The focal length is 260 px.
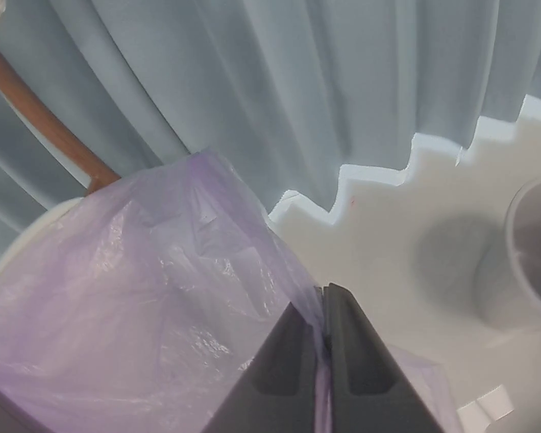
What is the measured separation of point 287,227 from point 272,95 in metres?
0.371

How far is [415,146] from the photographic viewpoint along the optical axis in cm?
62.7

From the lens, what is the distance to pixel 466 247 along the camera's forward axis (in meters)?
0.472

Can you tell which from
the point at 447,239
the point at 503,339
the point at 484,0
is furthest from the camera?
the point at 447,239

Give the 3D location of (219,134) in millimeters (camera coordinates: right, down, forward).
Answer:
(-95, -146, 466)

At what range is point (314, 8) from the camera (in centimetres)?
33.4

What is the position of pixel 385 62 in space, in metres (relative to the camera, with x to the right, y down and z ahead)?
(0.187, -0.252, 0.360)

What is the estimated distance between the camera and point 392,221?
1.863 ft

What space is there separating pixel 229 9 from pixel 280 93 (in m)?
0.149

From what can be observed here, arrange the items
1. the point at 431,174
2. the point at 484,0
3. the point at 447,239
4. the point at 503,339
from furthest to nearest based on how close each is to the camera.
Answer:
the point at 431,174 > the point at 447,239 > the point at 503,339 > the point at 484,0

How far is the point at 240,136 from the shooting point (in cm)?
50.2

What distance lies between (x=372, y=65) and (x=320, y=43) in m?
0.101

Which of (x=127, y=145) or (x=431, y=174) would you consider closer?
(x=127, y=145)

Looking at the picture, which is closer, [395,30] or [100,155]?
[395,30]

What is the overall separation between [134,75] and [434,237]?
0.628 meters

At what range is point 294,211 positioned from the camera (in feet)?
2.240

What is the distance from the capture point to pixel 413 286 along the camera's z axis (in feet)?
1.601

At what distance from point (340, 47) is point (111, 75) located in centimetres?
36.2

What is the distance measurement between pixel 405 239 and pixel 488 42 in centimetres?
43.9

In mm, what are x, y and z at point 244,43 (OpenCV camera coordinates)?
(-51, -268, 361)

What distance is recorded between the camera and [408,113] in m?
0.439

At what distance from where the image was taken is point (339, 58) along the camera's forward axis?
15.70 inches

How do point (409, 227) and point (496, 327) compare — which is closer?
point (496, 327)
